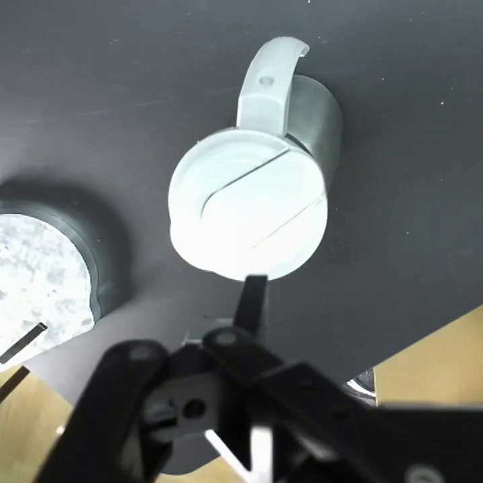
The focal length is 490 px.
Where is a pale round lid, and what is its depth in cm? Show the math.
Location: (245, 200)
Edge pixels: (168, 204), (327, 204)
Apparent span = 327 - 168 = 159 px
True span ≈ 8.6 cm
Distance = focal length · true span / apparent span = 490 · 8.6 / 159 = 26.5 cm
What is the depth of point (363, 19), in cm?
43.8
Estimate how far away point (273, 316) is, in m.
0.58
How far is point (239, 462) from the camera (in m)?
0.11
